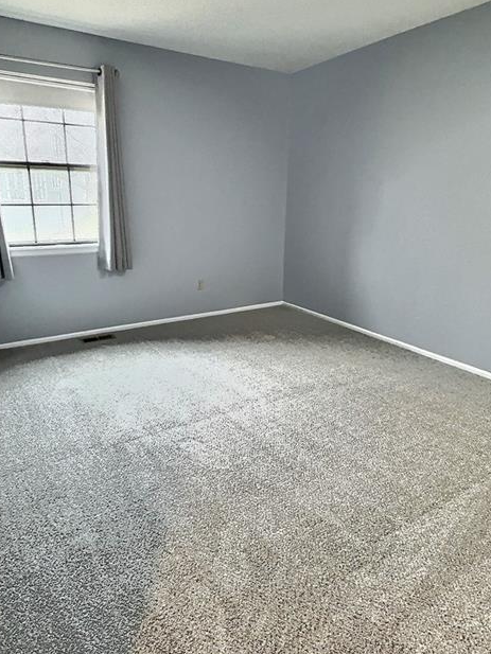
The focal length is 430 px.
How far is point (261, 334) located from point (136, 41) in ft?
9.11

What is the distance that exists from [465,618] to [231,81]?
435 centimetres

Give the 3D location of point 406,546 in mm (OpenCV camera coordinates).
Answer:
(614, 832, 1681)

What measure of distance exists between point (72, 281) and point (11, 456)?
6.35ft

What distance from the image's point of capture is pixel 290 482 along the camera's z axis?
2.03 meters

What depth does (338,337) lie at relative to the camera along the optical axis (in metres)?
3.98

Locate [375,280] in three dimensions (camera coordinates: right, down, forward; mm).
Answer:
(1199, -435, 3897)

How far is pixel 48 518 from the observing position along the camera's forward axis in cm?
179

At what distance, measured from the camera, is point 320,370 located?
3280 millimetres

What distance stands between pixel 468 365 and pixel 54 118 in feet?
12.7

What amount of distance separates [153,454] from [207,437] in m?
0.31

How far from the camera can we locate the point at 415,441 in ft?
7.76

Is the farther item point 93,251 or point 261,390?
point 93,251

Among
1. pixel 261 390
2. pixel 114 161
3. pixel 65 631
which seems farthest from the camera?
pixel 114 161

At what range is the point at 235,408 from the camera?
8.87ft

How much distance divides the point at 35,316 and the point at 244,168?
250 centimetres

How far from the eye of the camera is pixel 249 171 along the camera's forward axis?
14.5ft

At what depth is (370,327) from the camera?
159 inches

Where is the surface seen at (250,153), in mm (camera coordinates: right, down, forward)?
(56, -1838, 4378)

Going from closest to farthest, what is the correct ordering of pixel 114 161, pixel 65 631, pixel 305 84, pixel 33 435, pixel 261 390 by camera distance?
pixel 65 631 → pixel 33 435 → pixel 261 390 → pixel 114 161 → pixel 305 84

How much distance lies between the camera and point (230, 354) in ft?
11.7

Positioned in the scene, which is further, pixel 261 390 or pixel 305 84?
pixel 305 84

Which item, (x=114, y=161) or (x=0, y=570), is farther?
(x=114, y=161)
